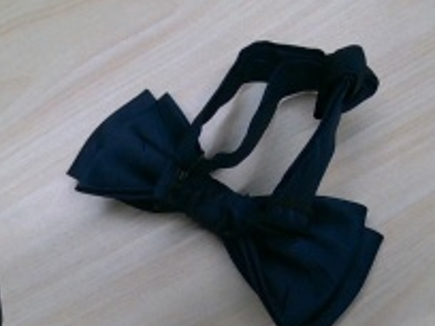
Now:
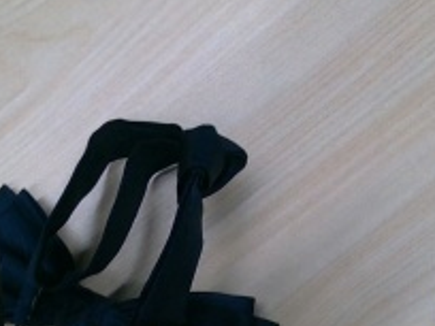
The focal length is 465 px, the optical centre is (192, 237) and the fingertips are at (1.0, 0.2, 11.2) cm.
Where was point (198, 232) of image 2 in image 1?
[331, 143]
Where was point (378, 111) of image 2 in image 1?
out of view
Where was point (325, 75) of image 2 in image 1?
out of view
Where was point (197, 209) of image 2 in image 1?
[335, 122]
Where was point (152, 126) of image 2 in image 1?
[296, 50]
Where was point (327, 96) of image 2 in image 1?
out of view
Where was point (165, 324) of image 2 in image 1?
[296, 211]
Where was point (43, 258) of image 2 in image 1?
[183, 152]
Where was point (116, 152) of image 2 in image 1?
[254, 72]
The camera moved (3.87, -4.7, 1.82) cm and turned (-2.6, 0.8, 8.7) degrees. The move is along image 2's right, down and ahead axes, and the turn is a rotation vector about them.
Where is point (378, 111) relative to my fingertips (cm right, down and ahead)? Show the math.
In image 1: out of view, so can't triangulate
Depth ≈ 16.0 cm
Right of the camera = (x - centre x) × depth / focal length = (378 - 192) × 16.0 / 465 = 6.4 cm
Down from the camera = (y - centre y) × depth / focal length = (111 - 237) × 16.0 / 465 = -4.3 cm
From the fingertips = (right, down, depth) - fingertips = (6.4, -4.3, 16.0) - (1.0, 0.2, 11.2) = (5.4, -4.5, 4.8) cm
Between the fingers? no
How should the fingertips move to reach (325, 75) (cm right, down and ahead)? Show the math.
In image 1: out of view, so can't triangulate
Depth ≈ 16.4 cm
Right of the camera = (x - centre x) × depth / focal length = (325 - 192) × 16.4 / 465 = 4.7 cm
Down from the camera = (y - centre y) × depth / focal length = (75 - 237) × 16.4 / 465 = -5.7 cm
From the fingertips = (right, down, depth) - fingertips = (4.7, -5.7, 16.4) - (1.0, 0.2, 11.2) = (3.7, -5.9, 5.2) cm
Between the fingers? no
